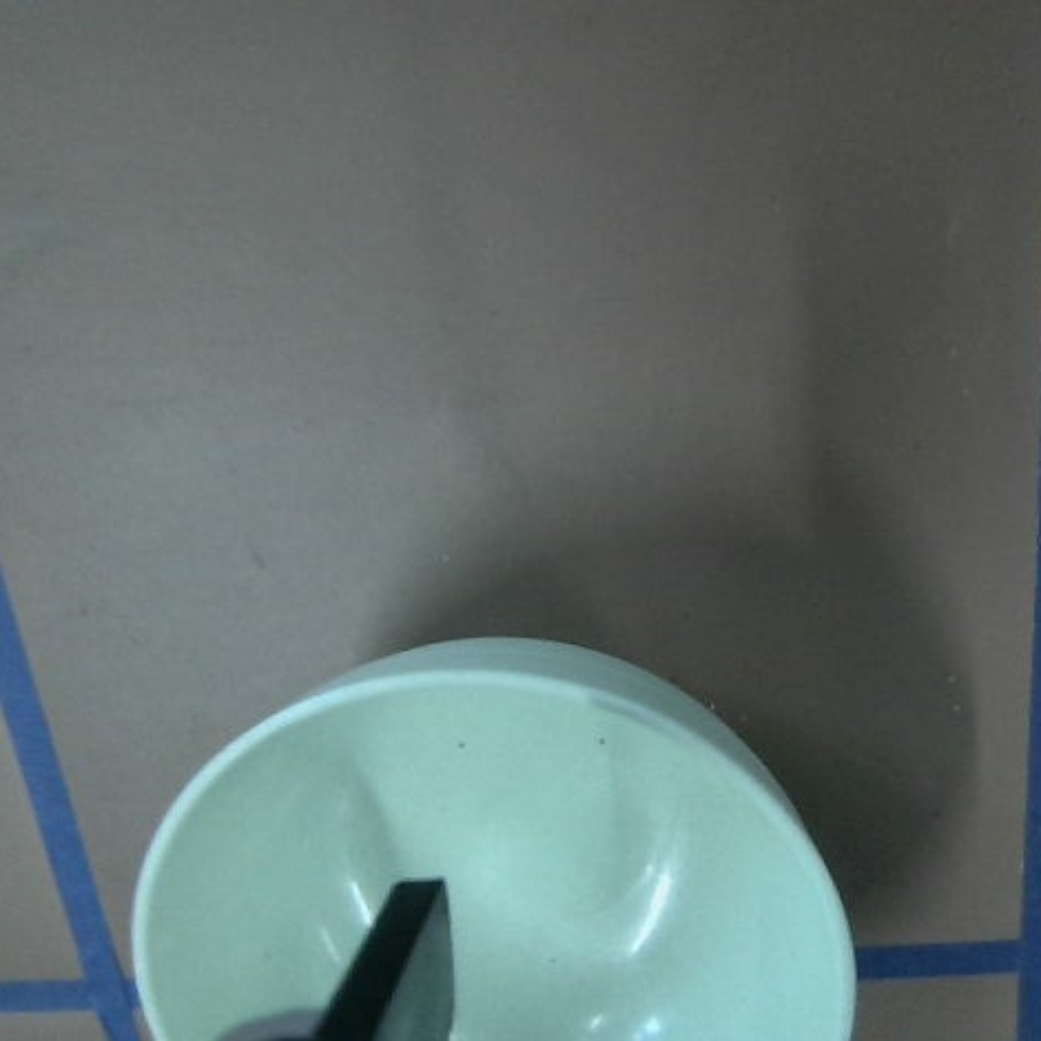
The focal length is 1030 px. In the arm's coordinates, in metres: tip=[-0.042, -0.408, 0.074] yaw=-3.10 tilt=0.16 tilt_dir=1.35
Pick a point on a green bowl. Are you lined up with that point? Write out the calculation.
Green bowl: at (645, 902)
Going straight down, the gripper lands at: (733, 697)
Gap right in the image ≈ -0.020 m
Gap up in the image ≈ -0.047 m
Image right, in the arm's axes = (cos(yaw), sin(yaw)) = (cos(-3.10), sin(-3.10)) = (-0.999, -0.042)
Image up, in the arm's axes = (-sin(yaw), cos(yaw)) = (0.042, -0.999)
Move = gap right × image right + gap up × image up = -0.020 × (-0.999, -0.042) + (-0.047) × (0.042, -0.999) = (0.018, 0.048) m
Goal = tip + move = (-0.042, -0.408) + (0.018, 0.048) = (-0.024, -0.360) m
Length of the move = √(0.018² + 0.048²) = 0.051 m
Lined up (within 0.02 m)? 0.051 ≥ 0.02, so no
